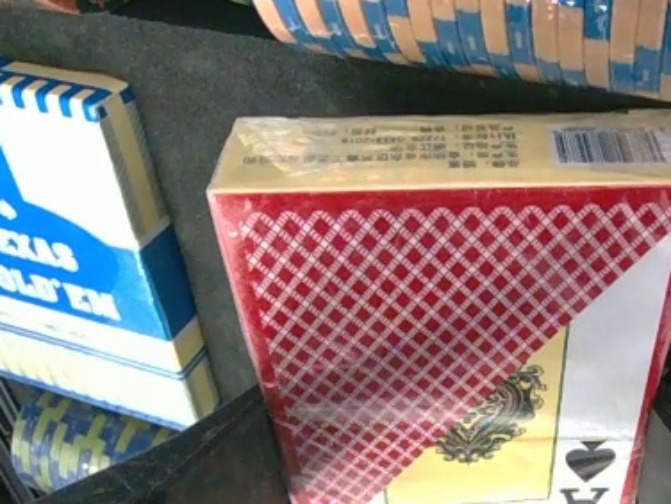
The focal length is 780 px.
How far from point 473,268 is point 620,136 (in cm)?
2.8

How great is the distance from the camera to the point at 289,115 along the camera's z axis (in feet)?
0.46

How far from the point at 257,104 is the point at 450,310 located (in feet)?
0.17

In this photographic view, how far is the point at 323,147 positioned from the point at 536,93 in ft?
0.11

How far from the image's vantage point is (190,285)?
0.594ft

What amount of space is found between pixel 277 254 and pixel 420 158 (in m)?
0.02

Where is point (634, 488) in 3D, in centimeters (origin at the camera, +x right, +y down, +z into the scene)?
(5.5, 4.4, 13.4)

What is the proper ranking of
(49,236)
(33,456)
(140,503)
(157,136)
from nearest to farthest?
(140,503) → (157,136) → (49,236) → (33,456)

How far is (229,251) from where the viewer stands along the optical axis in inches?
4.47

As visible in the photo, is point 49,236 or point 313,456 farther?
point 49,236

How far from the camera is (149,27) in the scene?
0.14m

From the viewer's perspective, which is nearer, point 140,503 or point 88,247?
point 140,503

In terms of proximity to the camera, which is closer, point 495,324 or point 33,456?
point 495,324

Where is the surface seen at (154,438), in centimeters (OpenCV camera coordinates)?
(-4.8, 5.1, 22.1)

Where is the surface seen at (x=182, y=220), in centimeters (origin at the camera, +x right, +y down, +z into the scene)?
(-3.0, -0.6, 16.9)

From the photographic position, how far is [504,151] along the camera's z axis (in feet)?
0.35

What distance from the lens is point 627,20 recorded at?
0.09 m

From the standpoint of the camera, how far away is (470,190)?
0.10 meters

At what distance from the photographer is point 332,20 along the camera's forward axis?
0.11 m

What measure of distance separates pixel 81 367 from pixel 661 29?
0.16 meters

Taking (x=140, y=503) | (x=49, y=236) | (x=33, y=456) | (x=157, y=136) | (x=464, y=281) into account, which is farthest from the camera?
(x=33, y=456)

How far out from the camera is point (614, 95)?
111 mm

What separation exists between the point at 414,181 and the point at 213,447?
45 mm
